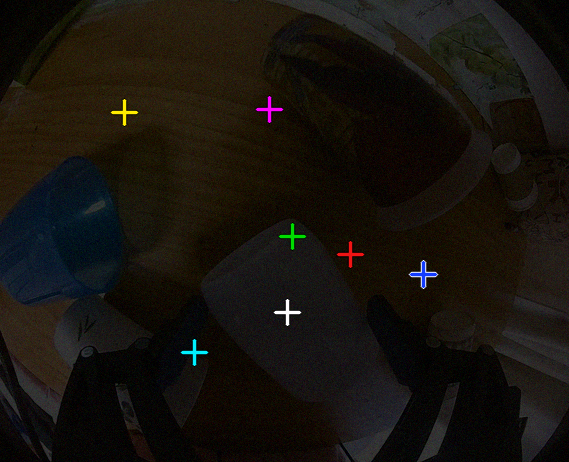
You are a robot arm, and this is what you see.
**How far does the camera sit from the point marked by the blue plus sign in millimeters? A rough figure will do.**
Approximately 167 millimetres

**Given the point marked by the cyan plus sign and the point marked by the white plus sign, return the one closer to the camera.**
The point marked by the white plus sign

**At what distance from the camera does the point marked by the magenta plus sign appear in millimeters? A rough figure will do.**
Approximately 119 millimetres

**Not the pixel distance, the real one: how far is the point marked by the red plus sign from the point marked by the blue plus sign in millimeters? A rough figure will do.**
Approximately 87 millimetres

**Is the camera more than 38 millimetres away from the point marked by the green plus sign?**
Yes

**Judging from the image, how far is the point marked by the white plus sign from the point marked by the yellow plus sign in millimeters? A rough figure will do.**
Approximately 154 millimetres

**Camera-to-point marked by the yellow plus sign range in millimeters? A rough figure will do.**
Approximately 96 millimetres

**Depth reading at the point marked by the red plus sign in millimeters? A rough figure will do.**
Approximately 144 millimetres

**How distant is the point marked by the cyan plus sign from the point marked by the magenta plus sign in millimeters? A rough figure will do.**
Approximately 168 millimetres

